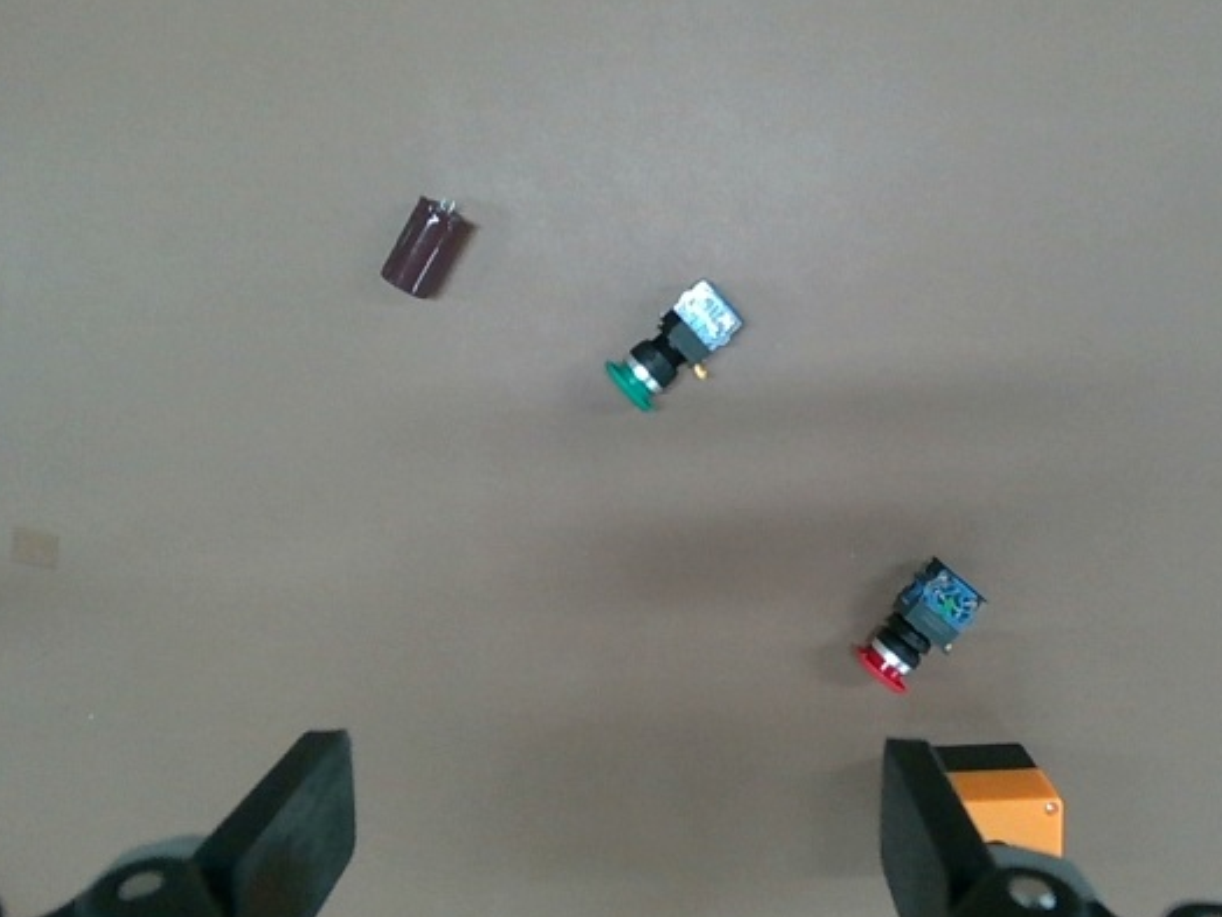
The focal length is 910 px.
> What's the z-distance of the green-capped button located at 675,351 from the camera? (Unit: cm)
51.2 cm
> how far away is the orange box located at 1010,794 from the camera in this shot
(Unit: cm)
51.6 cm
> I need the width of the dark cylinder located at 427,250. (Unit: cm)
3.4 cm
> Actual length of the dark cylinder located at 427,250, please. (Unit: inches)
2.2 in
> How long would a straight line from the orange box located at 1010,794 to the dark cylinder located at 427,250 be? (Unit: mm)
454 mm
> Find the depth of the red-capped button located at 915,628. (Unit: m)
0.535 m
